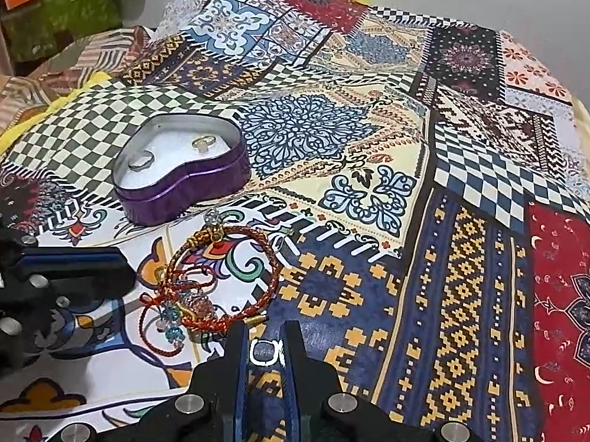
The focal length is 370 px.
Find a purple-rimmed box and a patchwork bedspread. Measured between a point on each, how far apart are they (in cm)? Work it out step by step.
Purple-rimmed box: pixel (214, 176), depth ≈ 25.0 cm
Patchwork bedspread: pixel (417, 190), depth ≈ 22.1 cm
Offset across the image ≈ 13.5 cm
Depth offset = 25.0 − 22.1 = 2.9 cm
Straight-line distance = √(offset across the image² + depth offset²) = √(13.5² + 2.9²) = 13.8 cm
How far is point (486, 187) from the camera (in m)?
0.229
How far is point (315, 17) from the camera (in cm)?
56.9
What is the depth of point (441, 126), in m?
0.319
